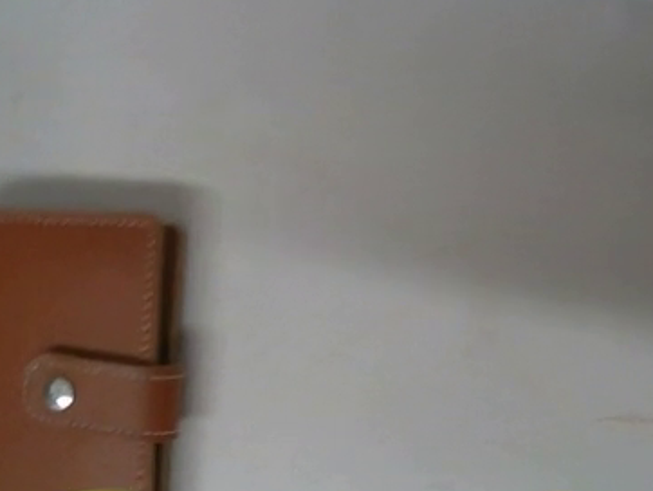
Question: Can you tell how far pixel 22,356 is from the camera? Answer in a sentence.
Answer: Pixel 22,356 appears at a camera distance of 0.208 meters.

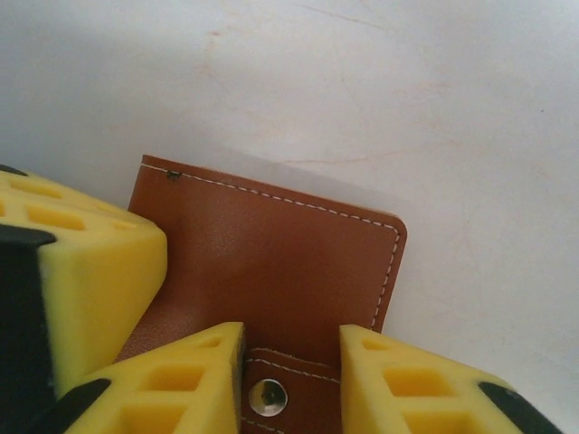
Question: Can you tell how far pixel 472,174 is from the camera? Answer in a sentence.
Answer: Pixel 472,174 appears at a camera distance of 0.106 meters.

